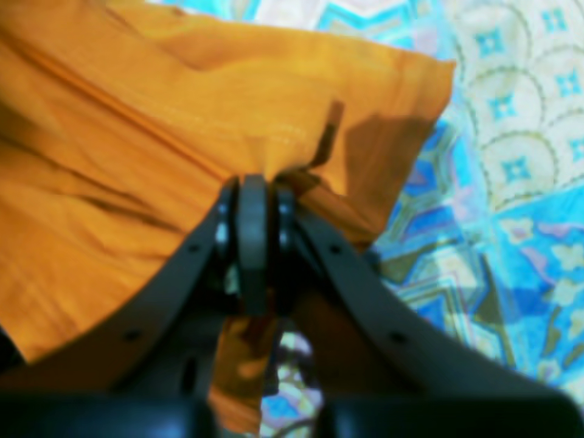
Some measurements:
**Question:** how far the T-shirt @ [85, 151] from point [64, 255]
**Answer:** 2 in

**Question:** Estimate the distance from the camera to point [465, 309].
A: 13 in
B: 7 in
**Answer:** B

**Question:** How far into the scene is the T-shirt @ [85, 151], counting from the camera?
A: 5 in
B: 3 in
**Answer:** A

**Question:** What is the distance between point [465, 309] and point [350, 19], measured point to point?
A: 8 in
B: 6 in
**Answer:** B

**Question:** Give the depth of point [190, 118] relative to the camera.
A: 2 in
B: 3 in
C: 5 in
**Answer:** C

**Question:** Quick one: depth of point [126, 159]?
A: 8 in
B: 12 in
C: 3 in
D: 5 in
**Answer:** D

**Question:** How far does the camera sit from point [64, 255]?
A: 5 in
B: 3 in
**Answer:** A

